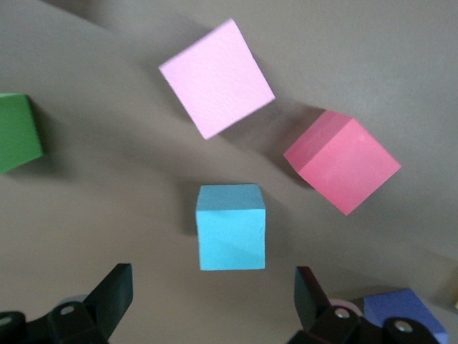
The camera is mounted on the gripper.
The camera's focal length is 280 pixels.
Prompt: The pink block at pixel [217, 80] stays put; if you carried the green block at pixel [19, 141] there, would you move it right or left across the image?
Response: Right

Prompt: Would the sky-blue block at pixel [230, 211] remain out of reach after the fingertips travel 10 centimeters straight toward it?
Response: No

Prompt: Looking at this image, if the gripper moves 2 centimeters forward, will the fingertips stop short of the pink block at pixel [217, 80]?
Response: Yes

